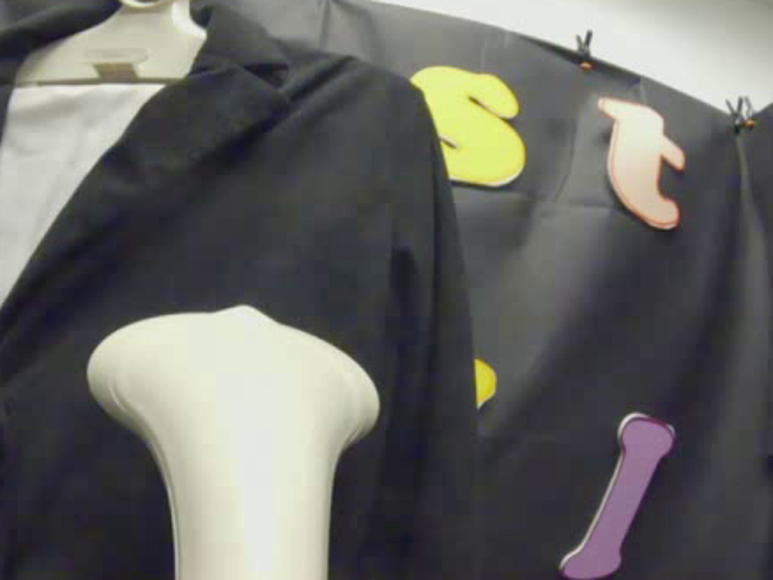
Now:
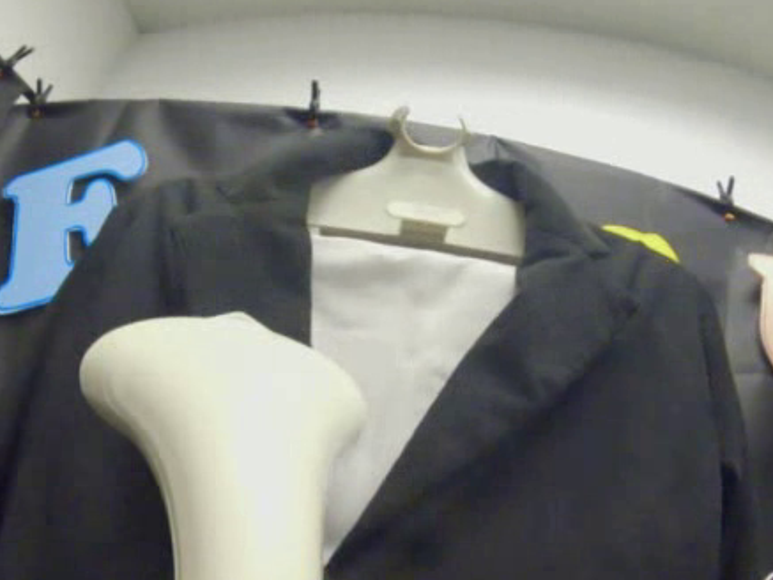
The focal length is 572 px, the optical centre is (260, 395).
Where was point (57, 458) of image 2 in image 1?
out of view
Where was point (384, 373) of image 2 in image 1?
[46, 184]
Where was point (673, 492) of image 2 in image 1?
[311, 264]
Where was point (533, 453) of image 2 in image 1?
[147, 231]
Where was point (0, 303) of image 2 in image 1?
out of view
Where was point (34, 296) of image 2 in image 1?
out of view
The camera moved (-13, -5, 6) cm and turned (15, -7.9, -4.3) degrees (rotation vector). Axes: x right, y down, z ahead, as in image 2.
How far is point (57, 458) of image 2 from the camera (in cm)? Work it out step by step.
Same point in image 1: out of view, so can't triangulate
Depth ≈ 25.2 cm
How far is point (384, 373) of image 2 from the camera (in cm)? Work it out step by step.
Same point in image 1: (46, 184)
Lens distortion: too large to triangulate
Depth ≈ 25.5 cm
